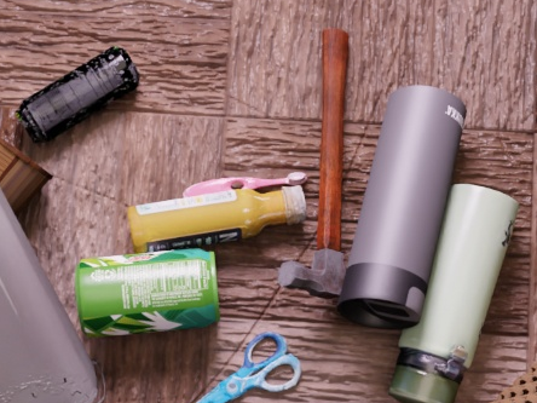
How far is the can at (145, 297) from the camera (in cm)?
115.8
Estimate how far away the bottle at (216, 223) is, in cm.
117.9
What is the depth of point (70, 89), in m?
1.184
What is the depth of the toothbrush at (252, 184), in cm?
120.2
